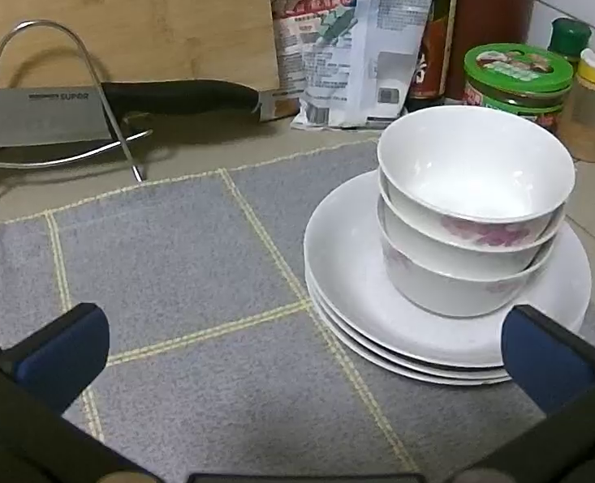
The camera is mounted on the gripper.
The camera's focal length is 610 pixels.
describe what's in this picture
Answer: A gripper is over a grey cloth with yellow stitching on a kitchen counter, facing stacked white bowls and plates, with a knife, a wooden board, packets and jars behind.
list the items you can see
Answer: White bowls, white plates, a grey cloth, a knife, a metal rack, a wooden board, food packets and some jars.
How far away does the grey mat located at (167, 271) sit from the point where this was shot?
Answer: Maybe 40.7 cm.
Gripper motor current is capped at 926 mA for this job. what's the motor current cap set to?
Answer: 926 mA
Work out how far the big knife located at (70, 113) is from the grey mat located at (167, 271).
Answer: Roughly 14.8 cm in a straight line.
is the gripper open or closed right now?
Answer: It's open, with the two fingers wide apart.
